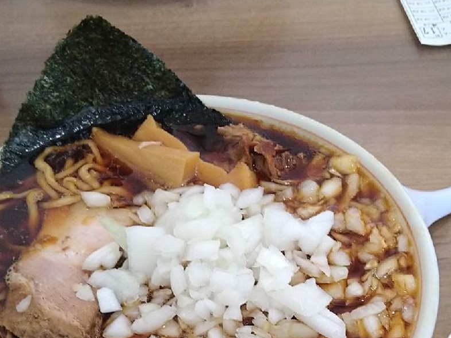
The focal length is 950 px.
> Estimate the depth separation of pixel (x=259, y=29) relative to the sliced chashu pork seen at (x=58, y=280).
about 241 mm
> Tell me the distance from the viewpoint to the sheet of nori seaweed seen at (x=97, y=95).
about 464 mm
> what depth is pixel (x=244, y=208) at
about 429 mm
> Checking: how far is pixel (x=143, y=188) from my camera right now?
about 450 mm
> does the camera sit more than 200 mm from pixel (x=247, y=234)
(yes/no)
yes
